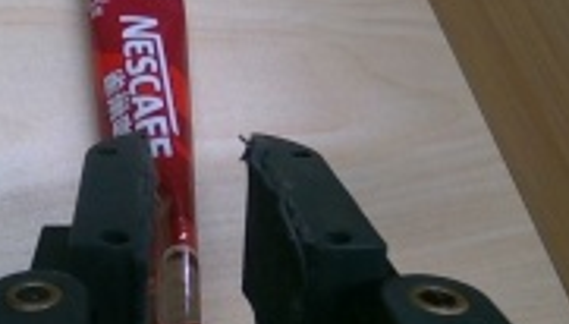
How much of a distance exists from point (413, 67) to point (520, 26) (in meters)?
0.025

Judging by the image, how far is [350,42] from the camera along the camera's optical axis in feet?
0.579

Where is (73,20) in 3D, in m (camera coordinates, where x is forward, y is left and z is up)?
(0.152, 0.049, 0.033)

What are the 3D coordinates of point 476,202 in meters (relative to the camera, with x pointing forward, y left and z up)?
(0.164, -0.041, -0.009)

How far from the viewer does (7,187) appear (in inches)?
5.04

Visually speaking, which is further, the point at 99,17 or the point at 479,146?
the point at 479,146

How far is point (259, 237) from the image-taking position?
0.096 m

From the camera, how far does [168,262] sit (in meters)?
0.107

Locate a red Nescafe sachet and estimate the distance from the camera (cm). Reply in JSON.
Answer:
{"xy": [146, 48], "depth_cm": 13.5}

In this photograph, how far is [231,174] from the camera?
0.145m

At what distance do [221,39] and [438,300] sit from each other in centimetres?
10.2

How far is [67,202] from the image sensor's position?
0.131m

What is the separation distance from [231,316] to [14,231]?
4.4cm

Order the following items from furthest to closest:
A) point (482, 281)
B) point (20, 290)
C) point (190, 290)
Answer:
1. point (482, 281)
2. point (190, 290)
3. point (20, 290)

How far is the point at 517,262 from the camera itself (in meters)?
0.160

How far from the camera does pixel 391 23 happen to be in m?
0.184

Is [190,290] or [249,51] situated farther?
[249,51]

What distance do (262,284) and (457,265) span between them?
0.234 ft
